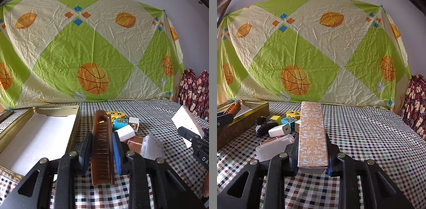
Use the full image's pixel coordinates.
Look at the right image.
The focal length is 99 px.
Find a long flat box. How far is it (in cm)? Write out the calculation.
Location: (312, 128)
Endpoints: (299, 136), (326, 138)
Size in pixels = √((326 - 299)² + (138 - 136)²) = 27 px
Actual size ≈ 2.5 cm
Distance from the camera = focal length × actual size / size in pixels = 99 × 2.5 / 27 = 9.2 cm
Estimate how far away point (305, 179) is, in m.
0.135
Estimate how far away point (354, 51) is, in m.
0.414
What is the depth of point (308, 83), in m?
0.486
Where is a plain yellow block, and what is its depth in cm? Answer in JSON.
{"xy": [276, 118], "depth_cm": 28.6}
